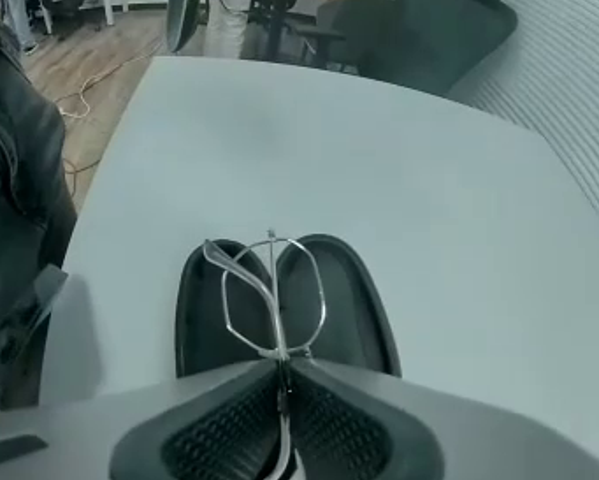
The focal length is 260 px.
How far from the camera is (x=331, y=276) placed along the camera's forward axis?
0.633 ft

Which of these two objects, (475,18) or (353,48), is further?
(353,48)

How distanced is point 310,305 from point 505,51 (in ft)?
3.551

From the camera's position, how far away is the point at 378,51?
3.162 feet

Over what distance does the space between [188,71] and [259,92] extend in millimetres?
120

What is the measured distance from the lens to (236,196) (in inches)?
9.91

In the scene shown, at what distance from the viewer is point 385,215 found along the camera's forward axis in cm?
28.1

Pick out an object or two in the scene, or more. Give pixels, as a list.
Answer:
- glasses (269, 285)

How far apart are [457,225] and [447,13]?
36.58 inches

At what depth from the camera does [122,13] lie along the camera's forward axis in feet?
5.951

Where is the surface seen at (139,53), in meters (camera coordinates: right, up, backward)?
(-1.192, 1.380, -1.515)

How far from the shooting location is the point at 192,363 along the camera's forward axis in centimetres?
15.1

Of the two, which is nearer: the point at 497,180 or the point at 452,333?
the point at 452,333

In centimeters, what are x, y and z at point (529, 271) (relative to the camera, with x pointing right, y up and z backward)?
(30.8, -4.6, -29.3)

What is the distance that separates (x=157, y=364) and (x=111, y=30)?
9.424 feet

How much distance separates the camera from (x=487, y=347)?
0.744ft

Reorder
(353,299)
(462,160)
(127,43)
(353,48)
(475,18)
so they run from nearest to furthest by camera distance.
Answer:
(353,299), (462,160), (475,18), (353,48), (127,43)

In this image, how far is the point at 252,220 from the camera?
24.2 cm
